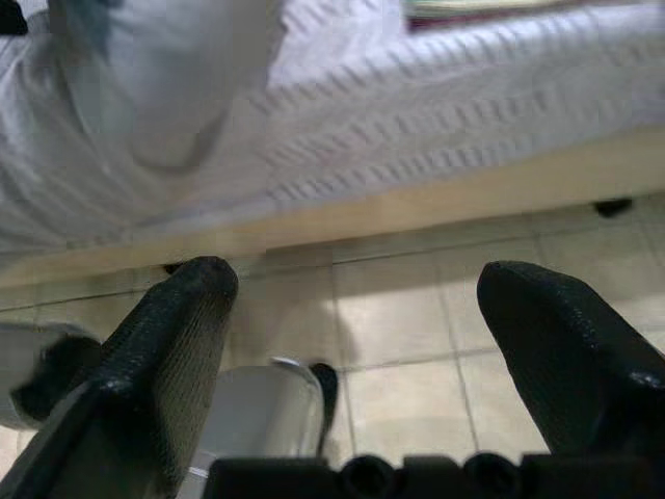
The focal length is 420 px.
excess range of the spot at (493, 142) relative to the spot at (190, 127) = 6.5 cm.
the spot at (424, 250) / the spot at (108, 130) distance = 53.2 cm.
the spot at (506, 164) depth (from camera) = 48.7 cm.
